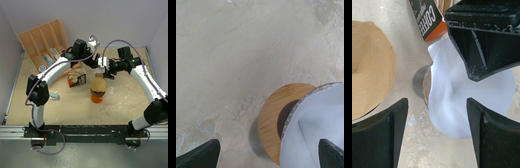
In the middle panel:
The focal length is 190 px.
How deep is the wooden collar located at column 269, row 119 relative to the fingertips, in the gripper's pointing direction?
approximately 5.1 cm

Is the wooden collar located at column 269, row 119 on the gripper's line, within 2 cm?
no

